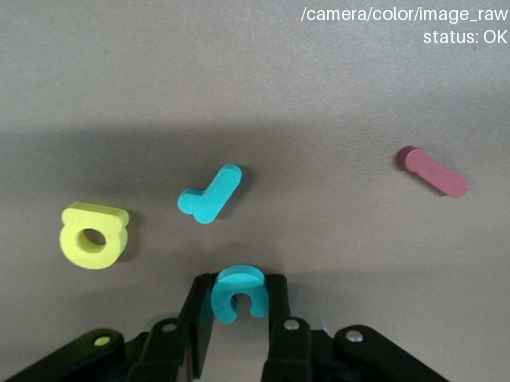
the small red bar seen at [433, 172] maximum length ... 1.2 in
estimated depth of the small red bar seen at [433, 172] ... 5.6 in
